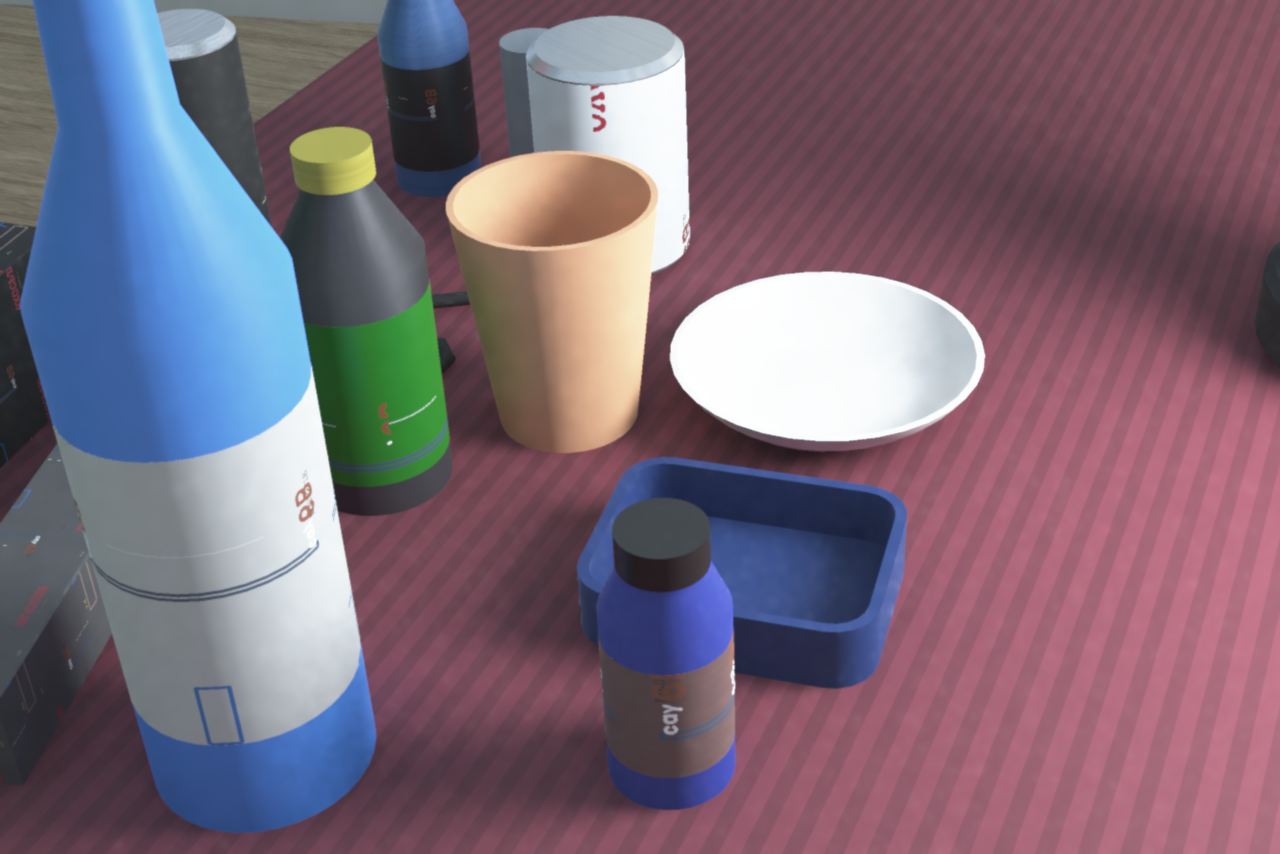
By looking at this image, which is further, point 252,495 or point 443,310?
point 443,310

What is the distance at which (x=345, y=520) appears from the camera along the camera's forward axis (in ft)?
2.324

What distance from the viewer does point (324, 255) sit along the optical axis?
0.649 meters

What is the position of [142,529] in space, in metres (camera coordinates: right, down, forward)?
(-0.142, 0.029, 0.502)

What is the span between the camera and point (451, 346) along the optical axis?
0.813m

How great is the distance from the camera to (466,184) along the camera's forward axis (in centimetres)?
72.0

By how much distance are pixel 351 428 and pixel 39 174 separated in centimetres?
265.7

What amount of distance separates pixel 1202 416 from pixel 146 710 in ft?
1.466

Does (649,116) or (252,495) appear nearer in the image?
(252,495)

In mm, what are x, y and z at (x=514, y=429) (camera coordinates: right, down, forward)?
(-53, 1, 744)

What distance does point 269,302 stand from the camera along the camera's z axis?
48.4 centimetres

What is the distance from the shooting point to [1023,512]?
27.32 inches

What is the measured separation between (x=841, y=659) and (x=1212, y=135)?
19.25 inches

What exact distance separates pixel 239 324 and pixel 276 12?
337.4 centimetres

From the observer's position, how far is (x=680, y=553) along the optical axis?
52.3 centimetres

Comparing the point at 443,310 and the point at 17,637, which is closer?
the point at 17,637

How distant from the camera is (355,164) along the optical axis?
0.640 m

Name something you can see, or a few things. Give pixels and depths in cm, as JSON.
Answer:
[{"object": "bottle", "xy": [667, 658], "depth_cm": 53.5}, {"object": "bowl", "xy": [827, 359], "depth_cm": 78.3}]
